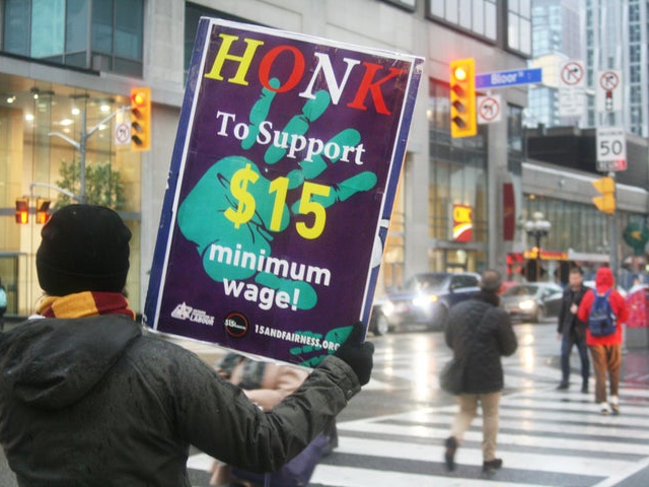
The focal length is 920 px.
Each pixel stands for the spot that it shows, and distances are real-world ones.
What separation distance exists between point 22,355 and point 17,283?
34815mm

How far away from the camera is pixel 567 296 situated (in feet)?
47.0

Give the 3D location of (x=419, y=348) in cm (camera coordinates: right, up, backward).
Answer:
(238, -263, -2310)

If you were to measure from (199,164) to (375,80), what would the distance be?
26.2 inches

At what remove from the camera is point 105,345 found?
2.28 meters

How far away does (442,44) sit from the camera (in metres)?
49.5

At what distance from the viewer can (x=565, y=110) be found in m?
27.3

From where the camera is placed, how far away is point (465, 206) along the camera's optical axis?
51689mm

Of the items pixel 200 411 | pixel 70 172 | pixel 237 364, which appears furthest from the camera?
pixel 70 172

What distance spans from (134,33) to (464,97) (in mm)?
19063

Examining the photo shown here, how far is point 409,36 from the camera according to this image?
47.0 metres

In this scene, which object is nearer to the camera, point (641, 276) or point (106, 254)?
point (106, 254)

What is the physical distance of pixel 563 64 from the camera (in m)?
23.1

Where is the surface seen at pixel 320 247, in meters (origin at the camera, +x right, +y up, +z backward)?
(-0.01, -0.01, -3.08)

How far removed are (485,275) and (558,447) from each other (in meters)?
2.24

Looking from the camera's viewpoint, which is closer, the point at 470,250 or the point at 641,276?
the point at 641,276

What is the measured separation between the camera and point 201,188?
3126 mm

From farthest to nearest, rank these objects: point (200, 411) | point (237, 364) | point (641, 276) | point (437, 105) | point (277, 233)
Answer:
1. point (437, 105)
2. point (641, 276)
3. point (237, 364)
4. point (277, 233)
5. point (200, 411)

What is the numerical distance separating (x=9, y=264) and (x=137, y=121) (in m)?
15.5

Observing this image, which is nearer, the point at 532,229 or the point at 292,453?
the point at 292,453

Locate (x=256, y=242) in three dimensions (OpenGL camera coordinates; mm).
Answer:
(-228, 2, -3077)

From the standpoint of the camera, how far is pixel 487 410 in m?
8.39

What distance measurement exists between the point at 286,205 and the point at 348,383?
68 cm
